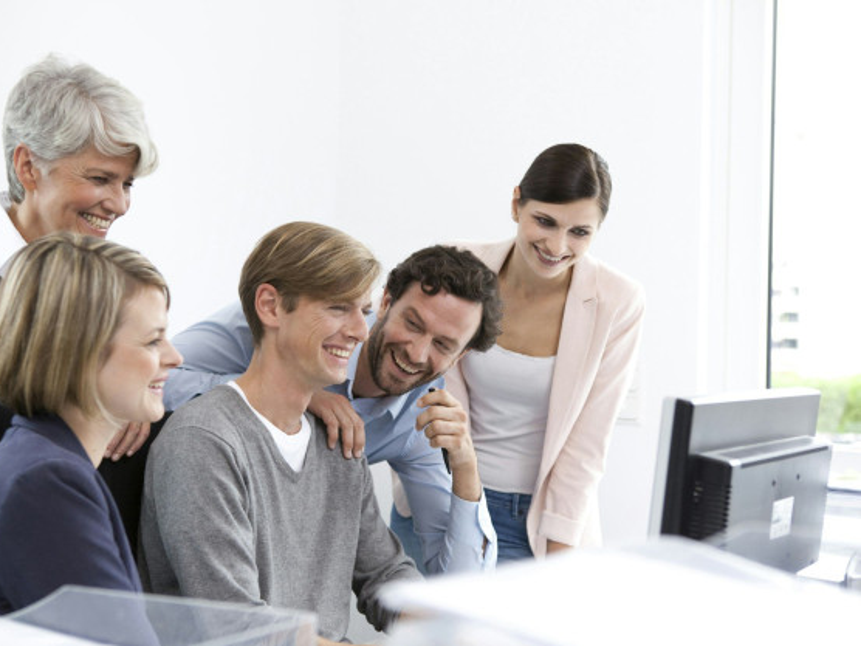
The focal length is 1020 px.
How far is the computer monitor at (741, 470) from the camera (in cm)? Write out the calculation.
Opposite edges: (788, 389), (788, 572)
Real size: about 21.7 cm
Apparent size = 572 - 389 = 183 px
Depth = focal length * real size / apparent size = 1020 * 21.7 / 183 = 121.0 cm
